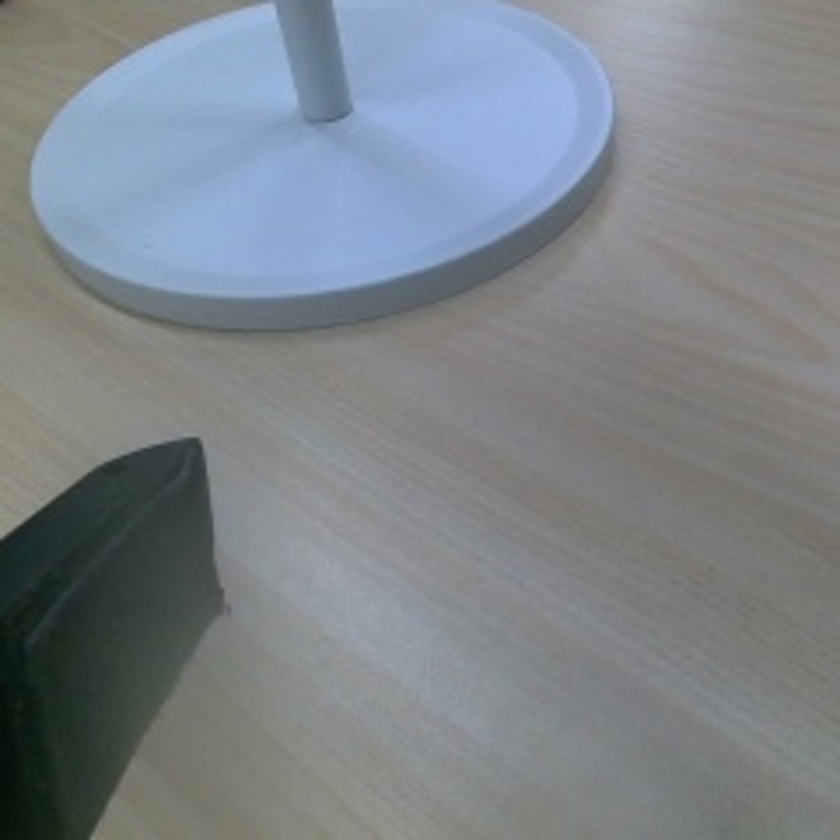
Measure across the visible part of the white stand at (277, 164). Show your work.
Physical size: about 19.7 cm
Edges: (36, 164), (607, 164)
Size in the image = 607 - 36 = 571 px
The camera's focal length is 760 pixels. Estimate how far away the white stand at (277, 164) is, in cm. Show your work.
Distance from the camera = focal length * physical size / size in the image = 760 * 19.7 / 571 = 26.2 cm
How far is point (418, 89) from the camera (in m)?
0.282
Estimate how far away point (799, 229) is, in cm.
23.3
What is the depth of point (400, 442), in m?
0.188
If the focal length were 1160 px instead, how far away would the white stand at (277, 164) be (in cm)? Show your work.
Distance from the camera = focal length * physical size / size in the image = 1160 * 19.7 / 571 = 40.0 cm
